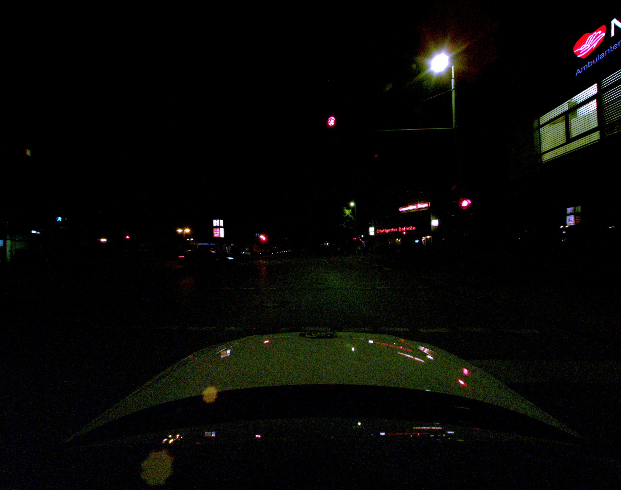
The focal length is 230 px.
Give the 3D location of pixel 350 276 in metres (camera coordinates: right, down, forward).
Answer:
(1.80, 1.61, 11.60)

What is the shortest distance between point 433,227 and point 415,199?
201 inches

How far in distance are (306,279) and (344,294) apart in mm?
3633

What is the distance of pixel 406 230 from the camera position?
3054 cm

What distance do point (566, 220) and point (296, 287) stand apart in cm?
1633

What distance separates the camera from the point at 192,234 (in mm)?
29972

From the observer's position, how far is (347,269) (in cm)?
1477

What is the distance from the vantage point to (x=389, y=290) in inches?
307

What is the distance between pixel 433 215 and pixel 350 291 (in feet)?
99.4

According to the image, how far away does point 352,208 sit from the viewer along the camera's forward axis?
4015cm

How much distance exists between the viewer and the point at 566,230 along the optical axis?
44.1 feet

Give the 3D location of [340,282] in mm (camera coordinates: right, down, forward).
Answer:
(1033, 1547, 9425)

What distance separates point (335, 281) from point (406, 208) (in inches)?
1173

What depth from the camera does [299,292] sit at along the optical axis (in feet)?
25.1

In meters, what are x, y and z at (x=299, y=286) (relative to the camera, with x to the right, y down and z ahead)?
(-0.57, 1.57, 8.68)

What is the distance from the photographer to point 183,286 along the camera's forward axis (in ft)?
30.2

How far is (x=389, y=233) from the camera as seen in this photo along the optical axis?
3814cm
